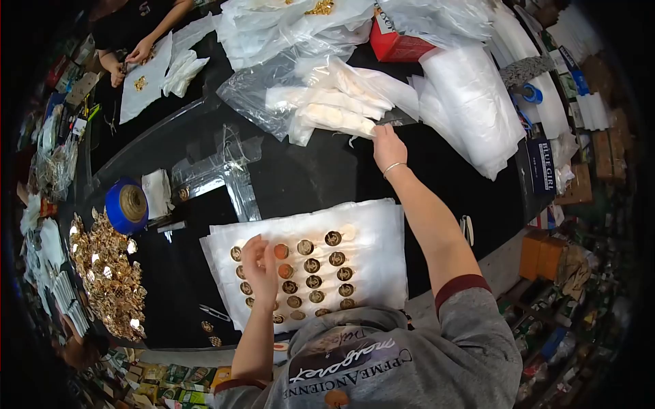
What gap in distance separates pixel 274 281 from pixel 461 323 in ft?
1.08

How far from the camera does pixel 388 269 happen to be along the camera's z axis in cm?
50.2

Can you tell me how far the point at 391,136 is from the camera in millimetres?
424

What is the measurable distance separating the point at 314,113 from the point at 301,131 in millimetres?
54

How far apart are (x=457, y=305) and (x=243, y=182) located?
49.4 centimetres

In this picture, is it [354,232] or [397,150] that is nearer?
[397,150]

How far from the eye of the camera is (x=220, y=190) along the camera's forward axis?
46.1 cm

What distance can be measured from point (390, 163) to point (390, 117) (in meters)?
0.17

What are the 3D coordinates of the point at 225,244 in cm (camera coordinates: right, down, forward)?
(-25.7, 8.3, 46.0)

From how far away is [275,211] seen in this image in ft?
1.61

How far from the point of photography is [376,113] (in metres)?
0.48

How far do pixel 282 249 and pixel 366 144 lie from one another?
1.061 feet

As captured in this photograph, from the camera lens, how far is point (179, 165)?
0.44 m

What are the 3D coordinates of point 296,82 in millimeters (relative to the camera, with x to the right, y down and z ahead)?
(-79, -297, 412)

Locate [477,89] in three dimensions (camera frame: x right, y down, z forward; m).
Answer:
(0.375, -0.311, 0.368)

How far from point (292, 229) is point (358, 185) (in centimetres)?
19.1

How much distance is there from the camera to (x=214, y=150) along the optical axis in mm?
453

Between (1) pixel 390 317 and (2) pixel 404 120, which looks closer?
(1) pixel 390 317

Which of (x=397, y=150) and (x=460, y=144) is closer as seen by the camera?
(x=397, y=150)

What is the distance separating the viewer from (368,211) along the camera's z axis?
0.48 m

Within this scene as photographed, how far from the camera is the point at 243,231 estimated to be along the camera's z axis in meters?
0.46
